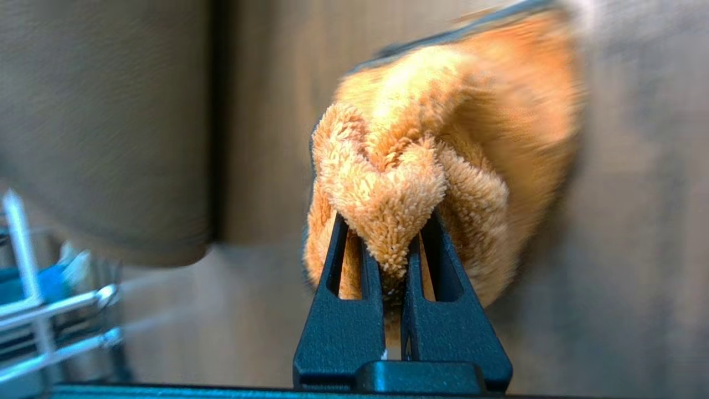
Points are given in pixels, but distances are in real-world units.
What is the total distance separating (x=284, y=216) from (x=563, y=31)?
0.22 metres

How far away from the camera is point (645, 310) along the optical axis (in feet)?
0.41

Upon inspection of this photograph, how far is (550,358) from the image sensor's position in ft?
0.51

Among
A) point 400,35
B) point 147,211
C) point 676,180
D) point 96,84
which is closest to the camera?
point 676,180

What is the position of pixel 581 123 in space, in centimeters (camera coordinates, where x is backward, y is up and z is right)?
(-12.5, 2.7, 8.0)

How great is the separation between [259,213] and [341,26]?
0.579 feet

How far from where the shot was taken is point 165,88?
0.25 m

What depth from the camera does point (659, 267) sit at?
12.0cm

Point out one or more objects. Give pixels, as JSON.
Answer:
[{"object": "wire rack", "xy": [50, 310]}, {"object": "cloth", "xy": [443, 138]}]

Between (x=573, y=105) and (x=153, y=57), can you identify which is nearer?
(x=573, y=105)

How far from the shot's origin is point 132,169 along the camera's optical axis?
0.27 meters

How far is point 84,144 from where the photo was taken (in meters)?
0.24

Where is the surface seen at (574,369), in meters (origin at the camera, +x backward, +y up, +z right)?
(-0.149, -0.071, 0.092)

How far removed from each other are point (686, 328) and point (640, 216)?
40 mm

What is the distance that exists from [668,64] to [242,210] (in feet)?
1.01

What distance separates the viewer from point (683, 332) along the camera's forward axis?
11.9 cm

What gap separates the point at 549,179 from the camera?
12.7 cm

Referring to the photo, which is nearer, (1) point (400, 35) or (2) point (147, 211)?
(1) point (400, 35)
